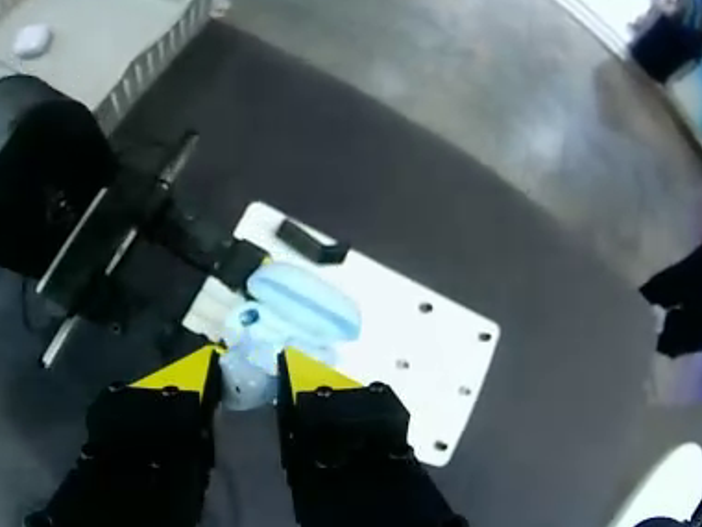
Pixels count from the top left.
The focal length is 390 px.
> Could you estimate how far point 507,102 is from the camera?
~144.2 cm
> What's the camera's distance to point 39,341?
~27.2 cm
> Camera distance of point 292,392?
~9.4 cm
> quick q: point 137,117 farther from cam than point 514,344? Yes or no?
No
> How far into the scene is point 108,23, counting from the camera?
~34.8 cm
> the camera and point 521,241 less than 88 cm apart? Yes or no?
Yes
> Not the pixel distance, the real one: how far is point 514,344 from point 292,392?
~37.9 cm
